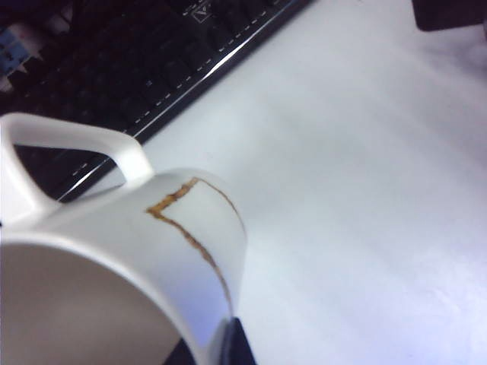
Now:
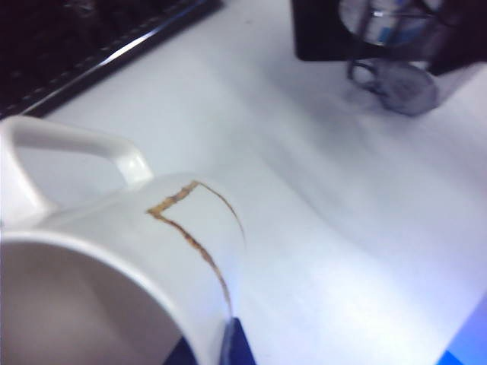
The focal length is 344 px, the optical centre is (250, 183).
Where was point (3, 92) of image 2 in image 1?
[139, 101]
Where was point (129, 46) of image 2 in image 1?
[243, 44]
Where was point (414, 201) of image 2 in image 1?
out of view
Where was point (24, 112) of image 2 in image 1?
[157, 118]
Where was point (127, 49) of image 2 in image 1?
[241, 47]
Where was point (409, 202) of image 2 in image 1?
out of view
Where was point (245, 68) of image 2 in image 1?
[360, 49]
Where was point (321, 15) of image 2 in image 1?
out of view
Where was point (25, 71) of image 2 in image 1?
[156, 80]
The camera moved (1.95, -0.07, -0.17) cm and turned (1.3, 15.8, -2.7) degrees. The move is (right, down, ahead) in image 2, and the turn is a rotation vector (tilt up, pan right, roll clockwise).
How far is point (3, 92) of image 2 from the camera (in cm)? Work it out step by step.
Match in image 1: (139, 101)
Lens distortion: small
Without the rotation = (139, 101) rotated by (-1.3, -15.8, 2.7) degrees = (27, 90)
Parallax in x = 27 - 3 = 24 px
Pixels from centre = 27 - 250 = -223 px
Depth = (focal length * move right - pixels from centre * move ahead) / parallax = (344 * 1.95 - (-223) * (-0.17)) / 24 = (670.8 - 37.91) / 24 = 632.89 / 24 = 26.4 cm
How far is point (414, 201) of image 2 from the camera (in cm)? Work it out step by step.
Match in image 1: out of view, so can't triangulate
Estimated depth: about 28.0 cm
